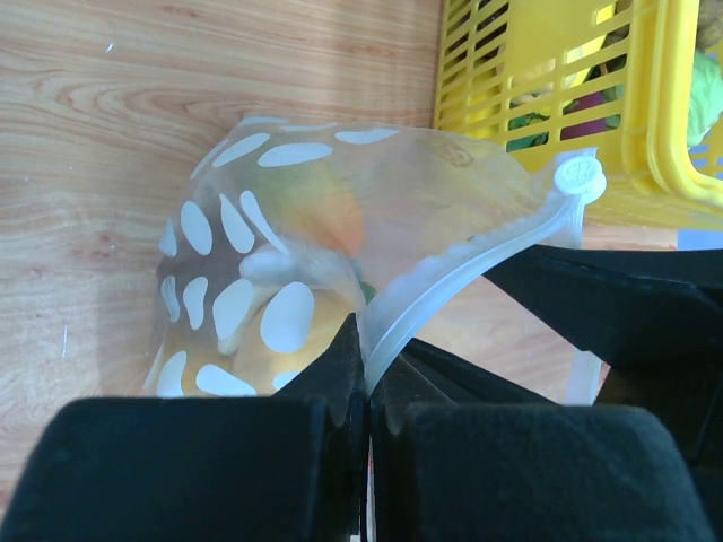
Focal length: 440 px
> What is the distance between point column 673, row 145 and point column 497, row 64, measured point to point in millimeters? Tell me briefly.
approx 162 millimeters
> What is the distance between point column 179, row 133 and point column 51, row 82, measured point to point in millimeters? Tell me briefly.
approx 79 millimeters
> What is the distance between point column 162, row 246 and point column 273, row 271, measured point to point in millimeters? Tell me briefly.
approx 142 millimeters
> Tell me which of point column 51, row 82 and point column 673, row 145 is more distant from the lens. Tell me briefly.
Probably point column 51, row 82.
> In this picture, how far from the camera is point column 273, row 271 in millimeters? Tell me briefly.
Around 205 millimeters.
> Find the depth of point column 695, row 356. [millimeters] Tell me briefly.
Its depth is about 141 millimeters.
